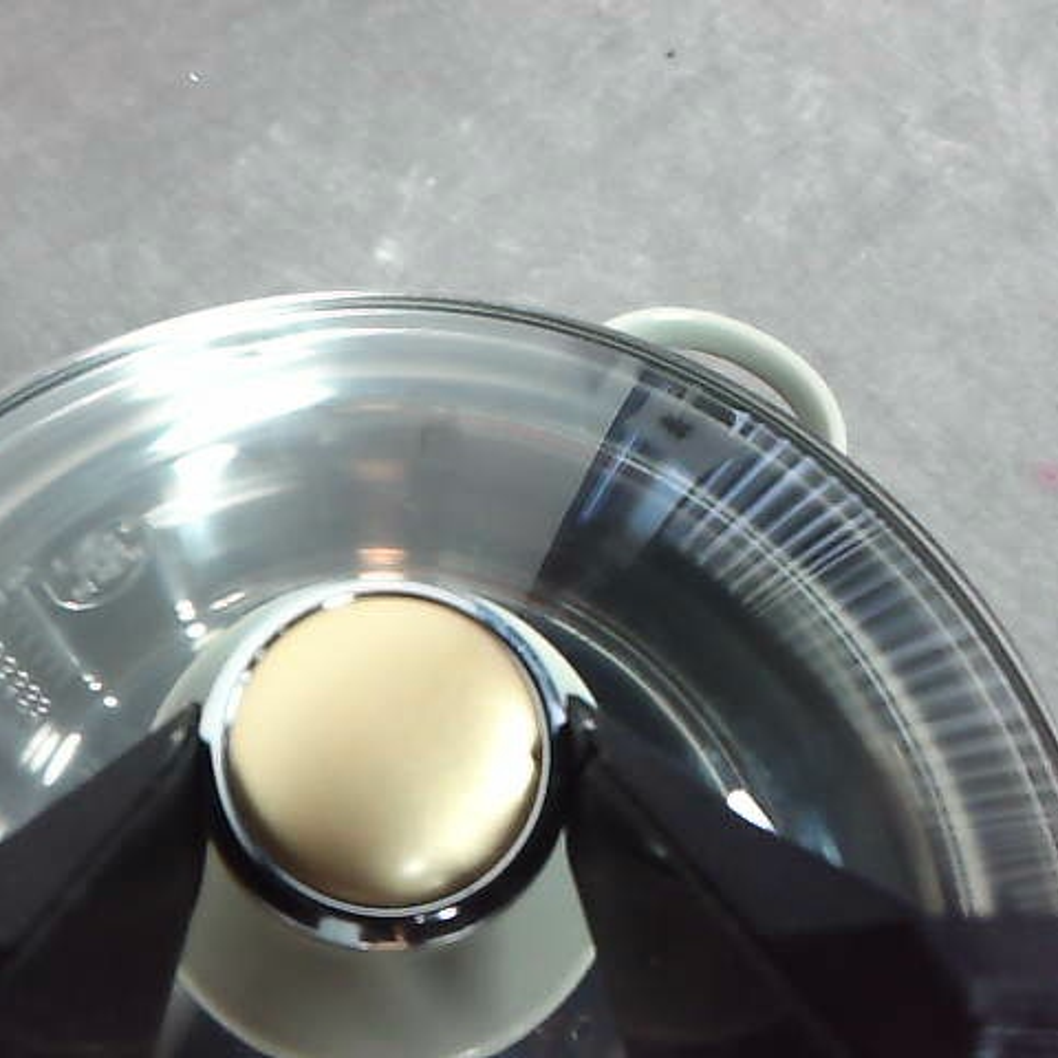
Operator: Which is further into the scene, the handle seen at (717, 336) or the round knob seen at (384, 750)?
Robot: the handle
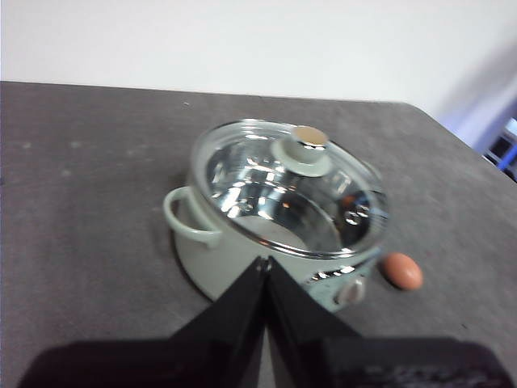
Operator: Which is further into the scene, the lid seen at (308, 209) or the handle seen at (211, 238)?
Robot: the lid
